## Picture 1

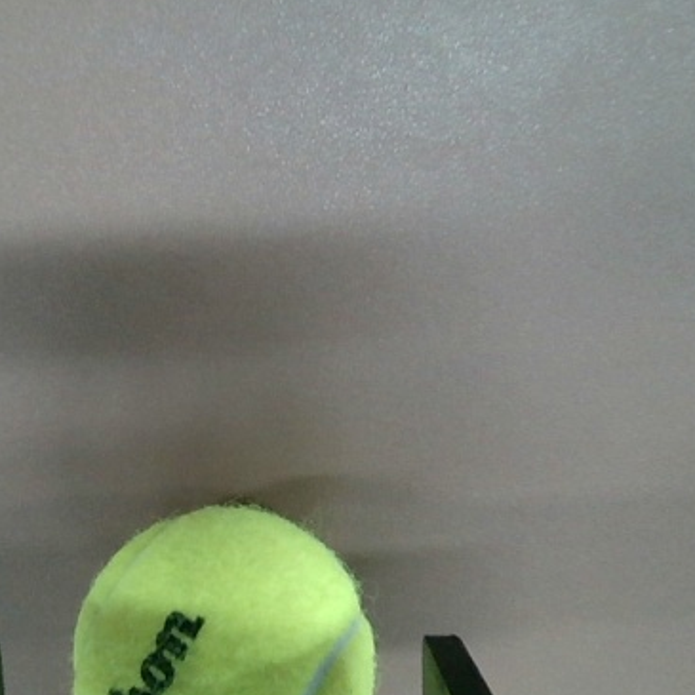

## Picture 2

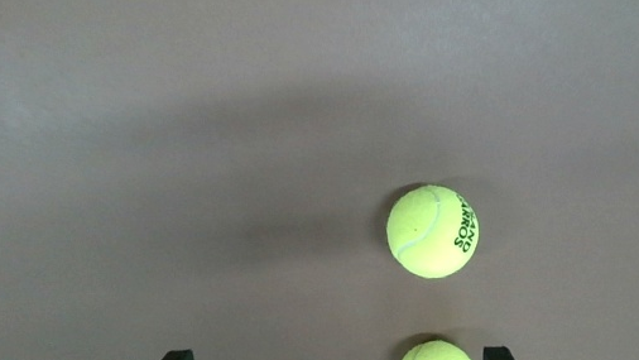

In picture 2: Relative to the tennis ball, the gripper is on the left.
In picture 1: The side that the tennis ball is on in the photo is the left.
